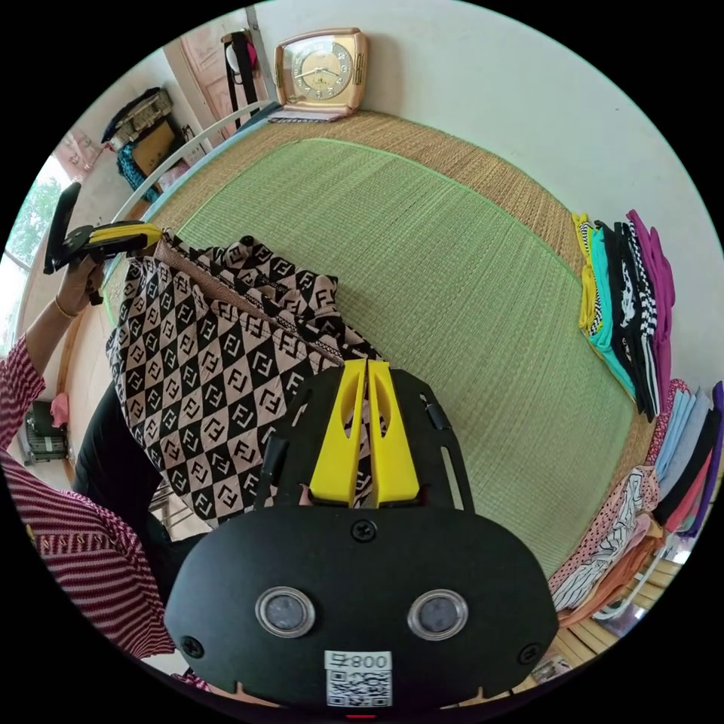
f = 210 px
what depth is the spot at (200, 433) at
Roughly 219 mm.

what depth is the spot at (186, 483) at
Roughly 205 mm.

